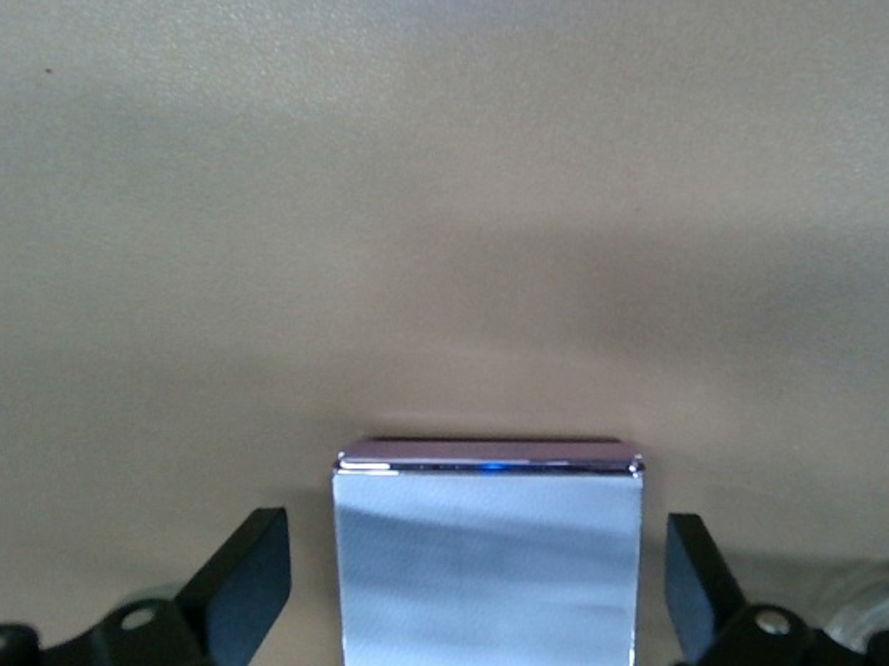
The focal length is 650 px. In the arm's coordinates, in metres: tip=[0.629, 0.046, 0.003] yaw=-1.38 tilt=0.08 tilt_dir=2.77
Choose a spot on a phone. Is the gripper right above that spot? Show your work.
Phone: at (486, 561)
Spot straight below the gripper: (483, 529)
Error right in the image ≈ 0.001 m
Error up in the image ≈ -0.005 m
Image right, in the arm's axes = (cos(yaw), sin(yaw)) = (cos(-1.38), sin(-1.38)) = (0.190, -0.982)
Image up, in the arm's axes = (-sin(yaw), cos(yaw)) = (0.982, 0.190)
Move = error right × image right + error up × image up = 0.001 × (0.190, -0.982) + (-0.005) × (0.982, 0.190) = (-0.005, -0.002) m
New position = tip + move = (0.629, 0.046) + (-0.005, -0.002) = (0.624, 0.044) m
Length of the move = √((-0.005)² + (-0.002)²) = 0.005 m
Lined up (within 0.02 m)? 0.005 < 0.02, so yes
